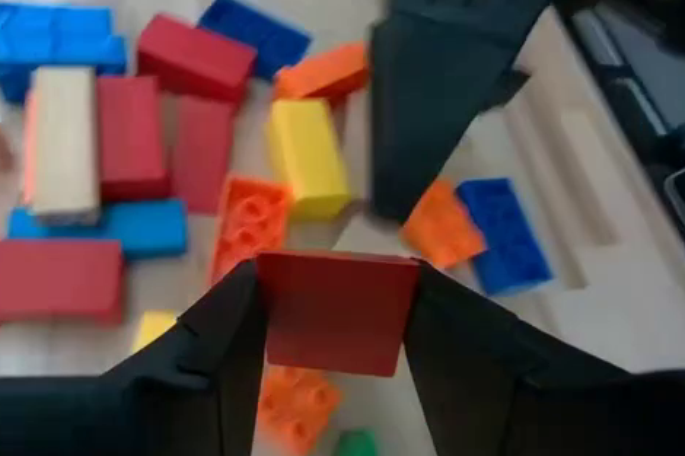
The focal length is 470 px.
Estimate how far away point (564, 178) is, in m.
0.326
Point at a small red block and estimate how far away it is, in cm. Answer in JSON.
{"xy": [337, 293], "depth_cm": 9.6}
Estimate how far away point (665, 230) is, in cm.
32.6
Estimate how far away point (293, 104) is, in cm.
25.5
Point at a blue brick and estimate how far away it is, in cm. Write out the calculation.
Position in the image: (146, 225)
Edges: (8, 236), (185, 227)
Size in pixels = sqrt((185 - 8)^2 + (236 - 227)^2) = 177 px
Actual size: about 7.5 cm
Depth = focal length * actual size / size in pixels = 470 * 7.5 / 177 = 19.9 cm
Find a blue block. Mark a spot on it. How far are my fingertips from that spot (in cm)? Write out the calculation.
Where the fingertips would meet: at (329, 284), depth: about 11.0 cm
Blue block: at (512, 268), depth: about 25.4 cm
Ahead = object depth - fingertip depth = 25.4 - 11.0 = 14.4 cm
Right of the fingertips: about 11.3 cm
Down from the fingertips: about 1.7 cm
Straight-line distance = sqrt(ahead^2 + right^2 + down^2) = sqrt(14.4^2 + 11.3^2 + 1.7^2) = 18.4 cm
